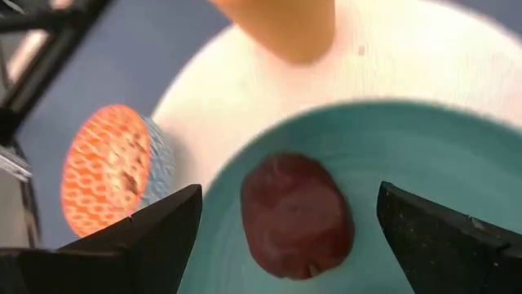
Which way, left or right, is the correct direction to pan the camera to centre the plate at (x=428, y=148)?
right

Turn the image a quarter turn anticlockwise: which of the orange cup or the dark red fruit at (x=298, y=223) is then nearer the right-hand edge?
the dark red fruit

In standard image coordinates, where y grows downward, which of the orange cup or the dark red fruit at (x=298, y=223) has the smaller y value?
the orange cup

